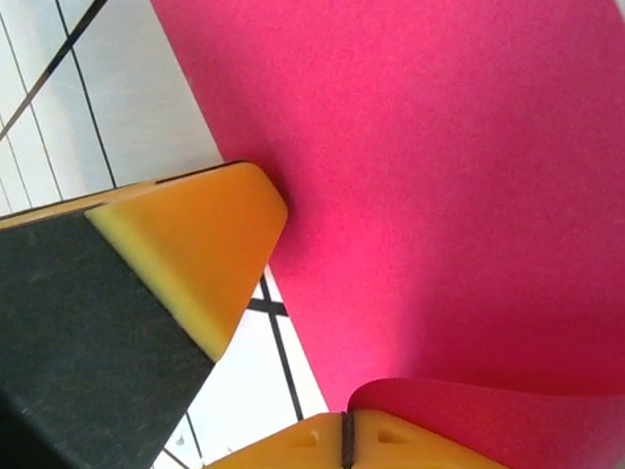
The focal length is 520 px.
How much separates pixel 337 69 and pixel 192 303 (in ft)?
0.16

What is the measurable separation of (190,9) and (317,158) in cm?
5.4

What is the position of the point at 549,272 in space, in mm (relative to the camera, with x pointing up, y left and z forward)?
(-5, -34, 72)

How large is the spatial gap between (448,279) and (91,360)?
2.48 inches

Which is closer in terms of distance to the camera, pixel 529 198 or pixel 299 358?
pixel 529 198

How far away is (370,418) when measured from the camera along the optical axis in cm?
8.4

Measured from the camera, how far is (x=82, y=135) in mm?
231

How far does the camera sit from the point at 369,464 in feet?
0.23

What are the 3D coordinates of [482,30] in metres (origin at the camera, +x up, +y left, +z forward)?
(0.028, -0.023, 0.071)

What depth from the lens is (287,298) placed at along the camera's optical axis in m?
0.13

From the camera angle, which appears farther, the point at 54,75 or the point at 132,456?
the point at 54,75

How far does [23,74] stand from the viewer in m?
0.28

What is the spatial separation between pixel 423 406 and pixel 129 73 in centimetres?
14.1

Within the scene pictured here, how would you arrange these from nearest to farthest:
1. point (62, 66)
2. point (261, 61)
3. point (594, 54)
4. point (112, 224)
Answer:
point (594, 54), point (112, 224), point (261, 61), point (62, 66)

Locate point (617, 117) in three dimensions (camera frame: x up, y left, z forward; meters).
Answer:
(0.014, -0.036, 0.060)

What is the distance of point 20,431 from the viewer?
0.295ft

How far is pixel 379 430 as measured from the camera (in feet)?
0.26

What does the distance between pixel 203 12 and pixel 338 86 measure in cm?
4.8

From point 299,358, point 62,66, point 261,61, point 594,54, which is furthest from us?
point 62,66

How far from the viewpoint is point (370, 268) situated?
4.05 inches

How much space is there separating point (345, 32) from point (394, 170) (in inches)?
1.00

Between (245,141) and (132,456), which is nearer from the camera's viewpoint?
(132,456)

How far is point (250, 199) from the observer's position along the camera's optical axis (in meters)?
0.11
